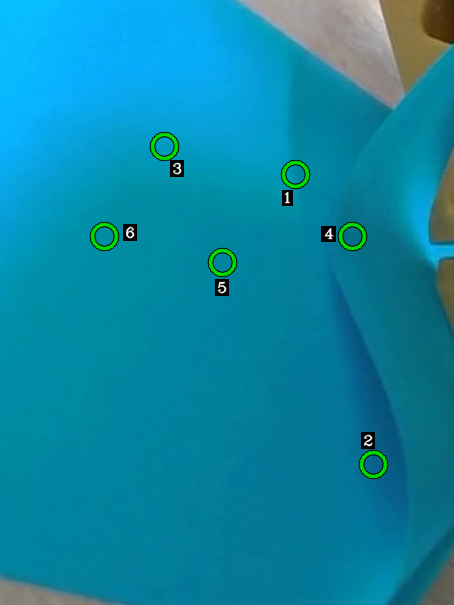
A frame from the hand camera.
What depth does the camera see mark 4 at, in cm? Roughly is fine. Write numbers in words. Eight centimetres.
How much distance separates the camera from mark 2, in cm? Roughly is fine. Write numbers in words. Seven centimetres.
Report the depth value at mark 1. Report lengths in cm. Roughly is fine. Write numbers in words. Nine centimetres.
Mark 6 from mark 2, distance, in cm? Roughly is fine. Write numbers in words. Three centimetres.
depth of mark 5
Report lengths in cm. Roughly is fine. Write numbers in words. Seven centimetres.
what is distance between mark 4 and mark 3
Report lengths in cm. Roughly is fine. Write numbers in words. Three centimetres.
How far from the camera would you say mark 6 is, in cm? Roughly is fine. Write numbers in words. Six centimetres.
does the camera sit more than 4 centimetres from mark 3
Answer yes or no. Yes.
